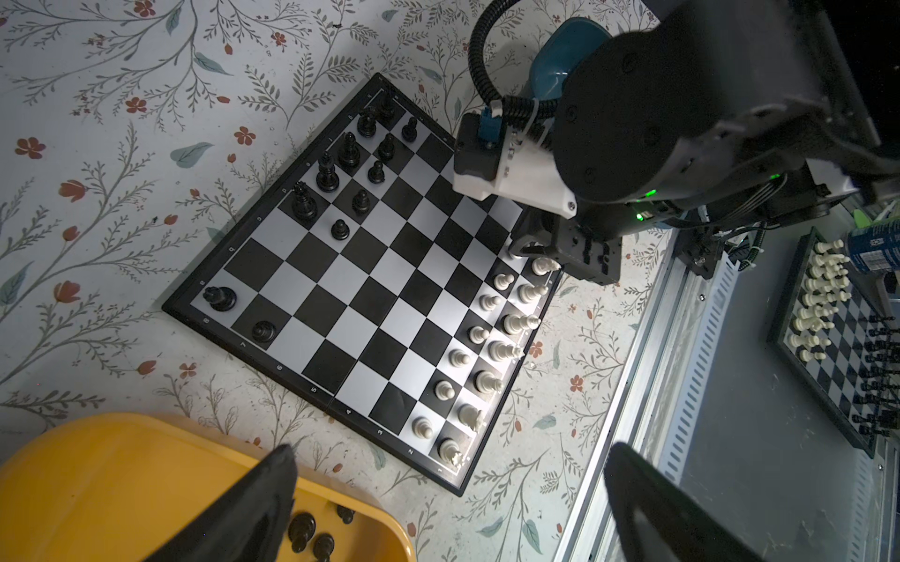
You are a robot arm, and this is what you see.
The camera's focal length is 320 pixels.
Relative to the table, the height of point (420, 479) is 0 cm.
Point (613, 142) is 22 cm above the table.
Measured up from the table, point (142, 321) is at 0 cm.
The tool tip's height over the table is 21 cm.
